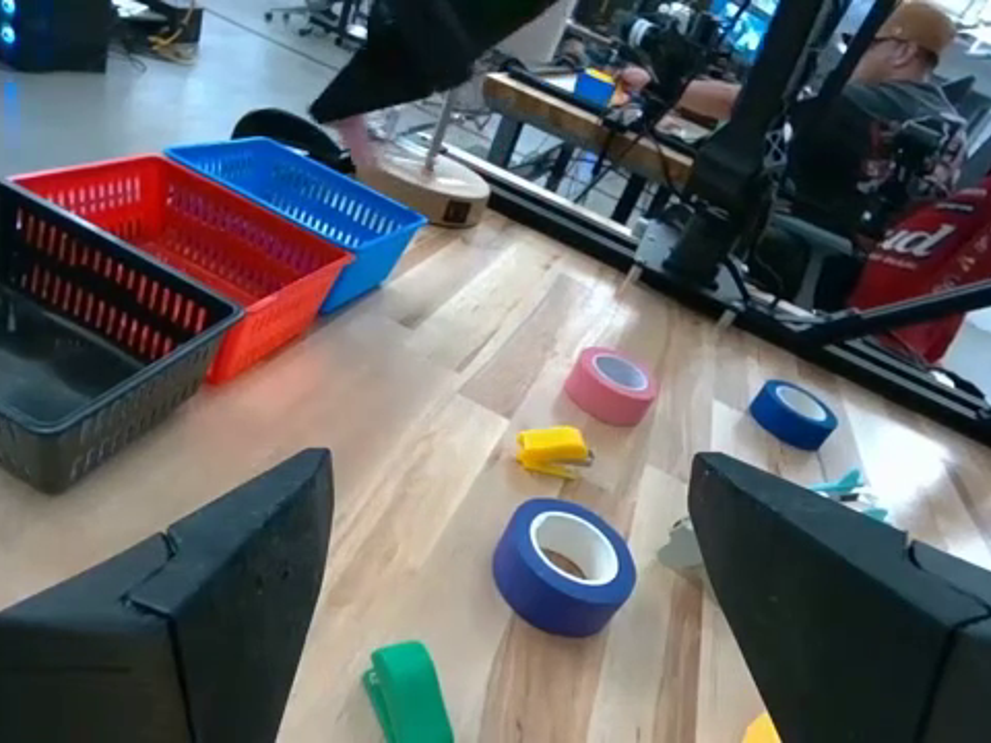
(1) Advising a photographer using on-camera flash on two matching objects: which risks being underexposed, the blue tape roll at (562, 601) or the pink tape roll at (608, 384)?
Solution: The pink tape roll
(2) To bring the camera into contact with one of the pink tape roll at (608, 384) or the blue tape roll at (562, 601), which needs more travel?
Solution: The pink tape roll
